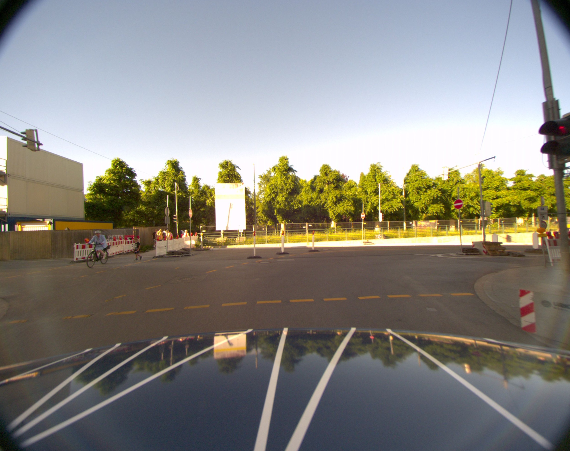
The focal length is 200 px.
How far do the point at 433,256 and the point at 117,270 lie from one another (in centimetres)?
1709

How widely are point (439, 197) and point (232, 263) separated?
31399mm

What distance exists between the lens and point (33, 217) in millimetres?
16002

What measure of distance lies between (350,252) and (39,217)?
25.4 meters

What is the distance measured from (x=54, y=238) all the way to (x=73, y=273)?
28.5ft

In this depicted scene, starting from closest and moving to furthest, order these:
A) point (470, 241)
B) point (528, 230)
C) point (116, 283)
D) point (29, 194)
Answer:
point (116, 283) < point (29, 194) < point (470, 241) < point (528, 230)

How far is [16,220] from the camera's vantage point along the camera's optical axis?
14.9 m

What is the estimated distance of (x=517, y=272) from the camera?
7396 mm

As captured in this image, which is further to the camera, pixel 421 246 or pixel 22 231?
pixel 421 246

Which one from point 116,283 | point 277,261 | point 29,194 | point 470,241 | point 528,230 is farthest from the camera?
point 528,230

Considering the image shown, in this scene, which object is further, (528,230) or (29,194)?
(528,230)

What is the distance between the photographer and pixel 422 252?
14493 millimetres

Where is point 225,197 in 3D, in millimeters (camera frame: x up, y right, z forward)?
(3138, -6261, 20827)

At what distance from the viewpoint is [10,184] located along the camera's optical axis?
1467cm

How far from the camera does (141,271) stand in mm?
8710

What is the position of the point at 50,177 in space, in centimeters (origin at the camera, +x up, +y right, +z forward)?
(436, -2045, 1740)

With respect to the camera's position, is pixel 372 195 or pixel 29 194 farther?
pixel 372 195

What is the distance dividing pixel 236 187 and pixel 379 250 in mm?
14963

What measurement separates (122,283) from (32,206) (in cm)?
1773

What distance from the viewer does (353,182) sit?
117 ft

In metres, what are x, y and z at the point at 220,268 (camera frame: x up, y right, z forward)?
(-1.81, -2.94, 8.94)

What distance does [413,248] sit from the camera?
18.1m

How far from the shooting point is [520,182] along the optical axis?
3489 cm
